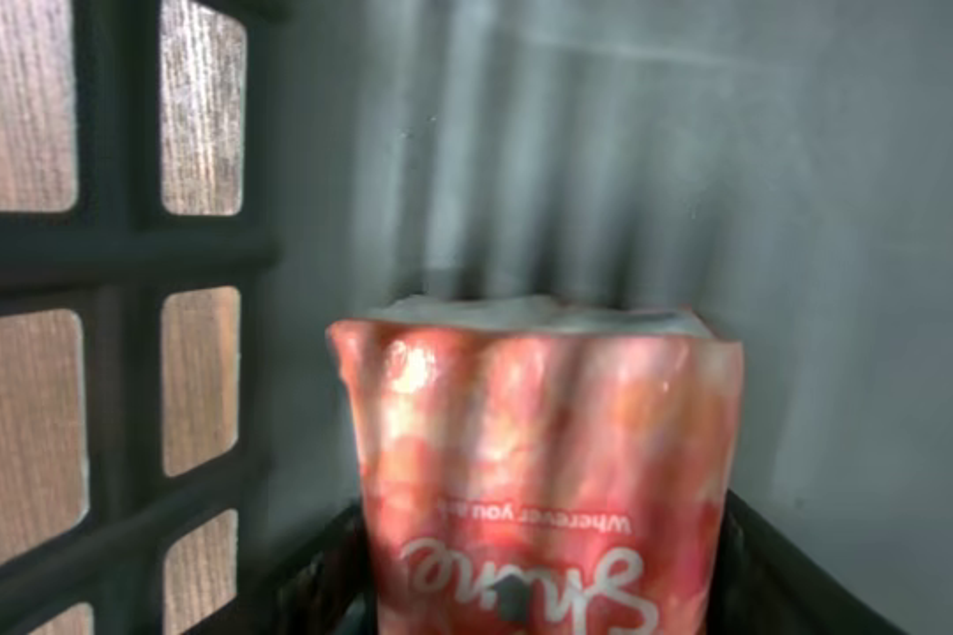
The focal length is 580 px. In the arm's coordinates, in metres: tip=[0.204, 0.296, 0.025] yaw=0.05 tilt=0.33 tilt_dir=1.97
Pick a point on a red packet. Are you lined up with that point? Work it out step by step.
Red packet: at (547, 415)
Where the gripper would land: (545, 521)
Offset right in the image ≈ 0.002 m
Offset up in the image ≈ 0.025 m
Image right, in the arm's axes = (cos(yaw), sin(yaw)) = (cos(0.05), sin(0.05)) = (0.999, 0.050)
Image up, in the arm's axes = (-sin(yaw), cos(yaw)) = (-0.050, 0.999)
Move = offset right × image right + offset up × image up = 0.002 × (0.999, 0.050) + 0.025 × (-0.050, 0.999) = (0.001, 0.025) m
New position = tip + move = (0.204, 0.296) + (0.001, 0.025) = (0.205, 0.321) m
Length of the move = √(0.001² + 0.025²) = 0.025 m
Lined up (within 0.02 m)? 0.025 ≥ 0.02, so no
